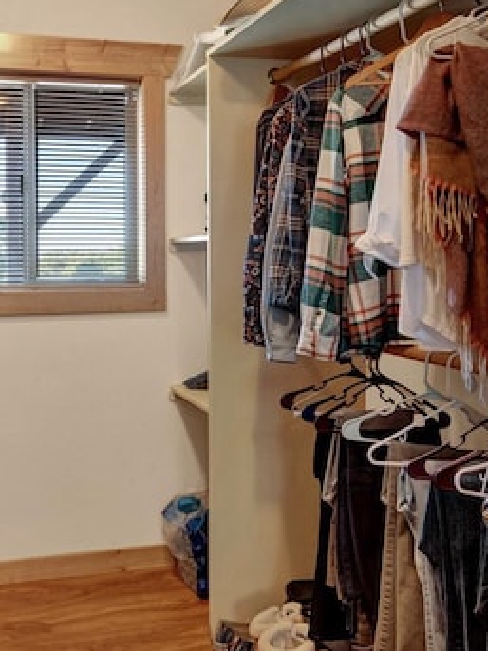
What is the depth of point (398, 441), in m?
1.573
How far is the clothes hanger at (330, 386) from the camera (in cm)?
210.0
